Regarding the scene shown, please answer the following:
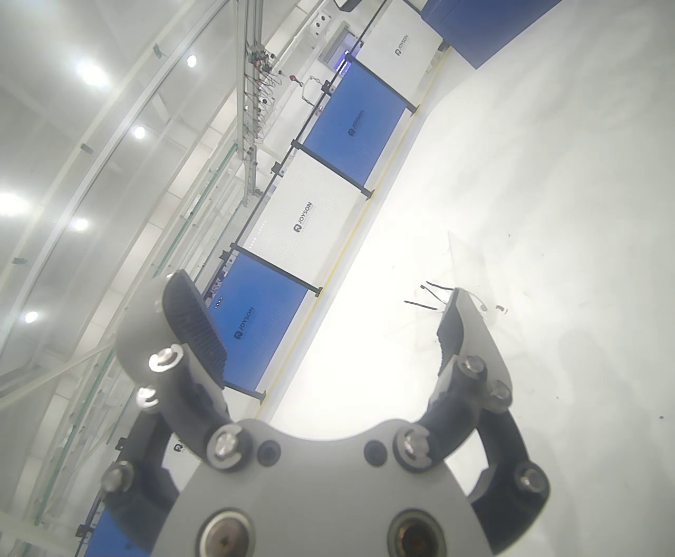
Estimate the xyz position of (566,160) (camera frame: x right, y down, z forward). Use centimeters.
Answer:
(22.2, -10.9, 21.8)

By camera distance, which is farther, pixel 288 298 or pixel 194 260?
pixel 194 260

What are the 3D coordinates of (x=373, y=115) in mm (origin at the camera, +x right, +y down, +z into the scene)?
(600, -2144, 3262)

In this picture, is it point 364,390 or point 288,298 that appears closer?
point 364,390

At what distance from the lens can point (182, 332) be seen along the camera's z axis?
8.3 centimetres

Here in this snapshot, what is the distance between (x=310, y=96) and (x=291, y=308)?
4610mm

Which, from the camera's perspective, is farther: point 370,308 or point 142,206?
point 142,206

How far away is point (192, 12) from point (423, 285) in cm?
568.3

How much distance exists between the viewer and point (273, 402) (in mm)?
2638

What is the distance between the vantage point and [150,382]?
7.2cm

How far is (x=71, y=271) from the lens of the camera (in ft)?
13.76

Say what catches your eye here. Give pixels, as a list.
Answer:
- strands (442,288)

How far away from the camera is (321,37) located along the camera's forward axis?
17.257ft

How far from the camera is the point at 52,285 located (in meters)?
3.98

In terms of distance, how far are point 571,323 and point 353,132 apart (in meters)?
3.60

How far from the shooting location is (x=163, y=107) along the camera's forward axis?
4.32 m

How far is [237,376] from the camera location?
2.96 m

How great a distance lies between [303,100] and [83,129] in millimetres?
3961
